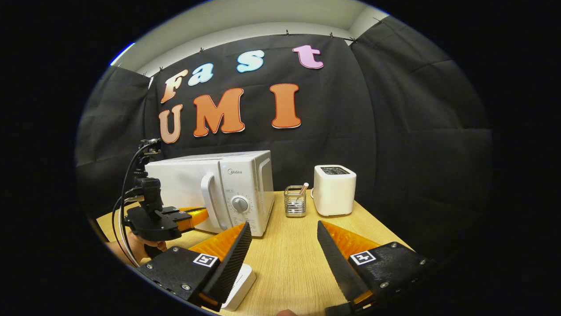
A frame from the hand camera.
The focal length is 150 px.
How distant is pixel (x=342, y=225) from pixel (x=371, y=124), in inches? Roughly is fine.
27 inches
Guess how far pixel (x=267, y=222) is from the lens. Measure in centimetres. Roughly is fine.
41 centimetres
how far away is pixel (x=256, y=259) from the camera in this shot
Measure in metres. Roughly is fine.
0.24 metres
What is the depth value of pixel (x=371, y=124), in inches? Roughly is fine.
28 inches
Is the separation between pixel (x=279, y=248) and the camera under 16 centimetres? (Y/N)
N
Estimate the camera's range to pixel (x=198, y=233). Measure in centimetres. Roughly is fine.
32 centimetres
